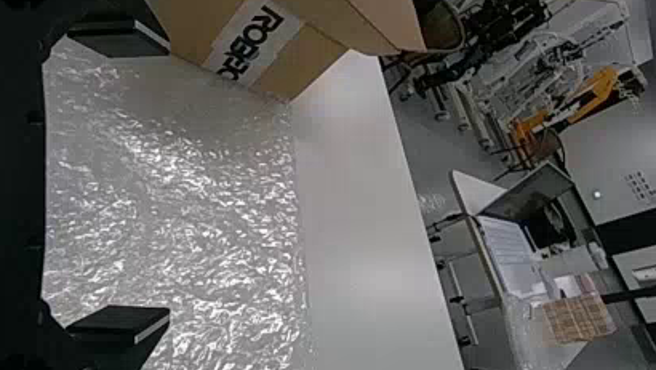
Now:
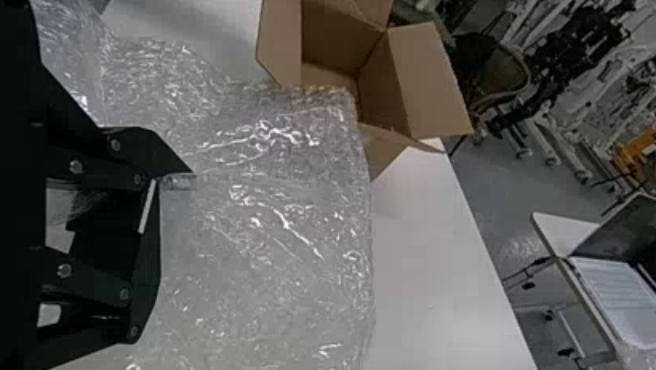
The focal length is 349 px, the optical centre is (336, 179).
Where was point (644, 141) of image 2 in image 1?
[535, 120]
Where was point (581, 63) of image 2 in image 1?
[506, 37]
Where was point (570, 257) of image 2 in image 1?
[478, 215]
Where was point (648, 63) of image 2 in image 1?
[557, 49]
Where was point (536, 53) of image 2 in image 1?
[470, 18]
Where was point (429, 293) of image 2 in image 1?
[357, 247]
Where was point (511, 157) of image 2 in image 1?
[430, 118]
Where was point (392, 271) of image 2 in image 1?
[319, 219]
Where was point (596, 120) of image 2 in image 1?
[505, 95]
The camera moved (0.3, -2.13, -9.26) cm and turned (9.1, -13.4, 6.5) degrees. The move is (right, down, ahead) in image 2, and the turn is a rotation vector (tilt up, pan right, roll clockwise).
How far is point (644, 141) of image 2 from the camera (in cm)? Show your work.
In image 1: (535, 120)
Lens distortion: small
With the camera's turn undone = (535, 120) rotated by (-9.1, 13.4, -6.5) degrees = (649, 140)
Shift in x = 649 − 644 = 5 px, too small to triangulate
Depth ≈ 516.7 cm
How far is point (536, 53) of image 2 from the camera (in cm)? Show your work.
In image 1: (470, 18)
Lens distortion: small
With the camera's turn undone = (470, 18) rotated by (-9.1, 13.4, -6.5) degrees = (544, 47)
Shift in x = 544 − 536 = 8 px, too small to triangulate
Depth ≈ 274.8 cm
